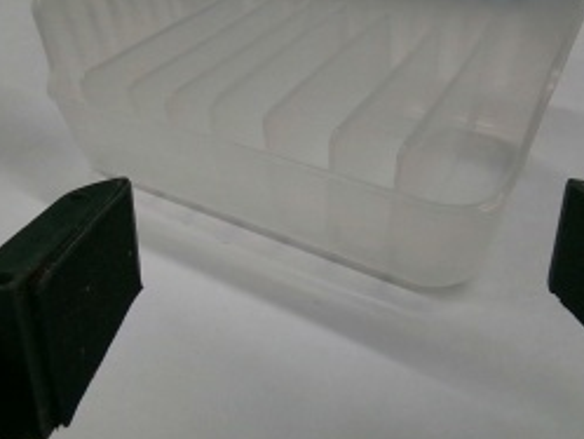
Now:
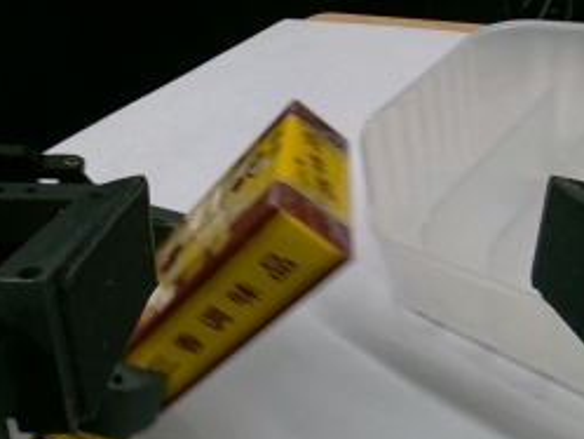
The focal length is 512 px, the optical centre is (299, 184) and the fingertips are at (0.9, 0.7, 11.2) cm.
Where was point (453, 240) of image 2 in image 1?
[109, 86]
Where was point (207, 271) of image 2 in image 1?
out of view
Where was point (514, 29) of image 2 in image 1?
out of view
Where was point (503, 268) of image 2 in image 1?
[144, 101]
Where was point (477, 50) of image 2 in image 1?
out of view
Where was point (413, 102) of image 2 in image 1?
out of view
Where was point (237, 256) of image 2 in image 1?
out of view
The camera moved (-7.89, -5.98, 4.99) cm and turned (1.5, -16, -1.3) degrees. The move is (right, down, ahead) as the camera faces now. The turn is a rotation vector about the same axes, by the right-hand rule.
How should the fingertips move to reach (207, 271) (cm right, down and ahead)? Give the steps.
In image 1: out of view, so can't triangulate
Estimated depth ≈ 11.7 cm
Right of the camera = (x - centre x) × depth / focal length = (207 - 299) × 11.7 / 512 = -2.1 cm
Down from the camera = (y - centre y) × depth / focal length = (271 - 184) × 11.7 / 512 = 2.0 cm
From the fingertips = (right, down, depth) - fingertips = (-2.1, 2.0, 11.7) - (0.9, 0.7, 11.2) = (-3.0, 1.3, 0.5) cm
Would the fingertips close on that exact spot? maybe
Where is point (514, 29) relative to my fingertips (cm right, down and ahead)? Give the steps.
In image 1: out of view, so can't triangulate
Estimated depth ≈ 26.6 cm
Right of the camera = (x - centre x) × depth / focal length = (514 - 299) × 26.6 / 512 = 11.2 cm
Down from the camera = (y - centre y) × depth / focal length = (29 - 184) × 26.6 / 512 = -8.1 cm
From the fingertips = (right, down, depth) - fingertips = (11.2, -8.1, 26.6) - (0.9, 0.7, 11.2) = (10.3, -8.8, 15.4) cm
Would the fingertips close on that exact spot? no
